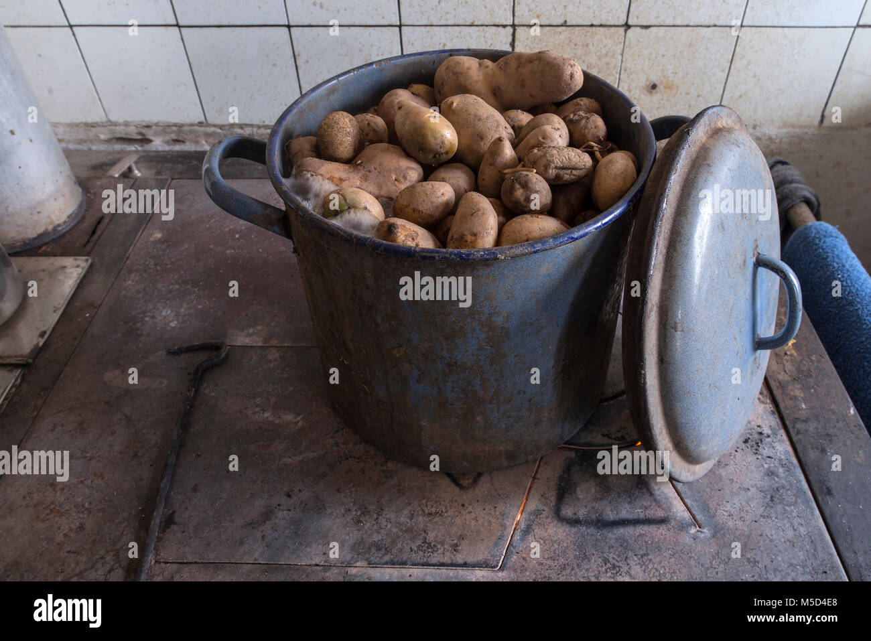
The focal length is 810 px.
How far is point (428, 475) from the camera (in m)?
0.784
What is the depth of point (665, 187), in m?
0.628
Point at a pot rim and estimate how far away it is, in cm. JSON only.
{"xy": [451, 252], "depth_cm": 59.5}
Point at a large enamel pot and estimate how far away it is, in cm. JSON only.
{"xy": [450, 345], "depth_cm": 66.2}
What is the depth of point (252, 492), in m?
0.772
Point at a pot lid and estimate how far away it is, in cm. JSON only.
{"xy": [701, 291], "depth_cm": 64.7}
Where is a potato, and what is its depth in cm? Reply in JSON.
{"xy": [510, 79], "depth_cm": 77.3}
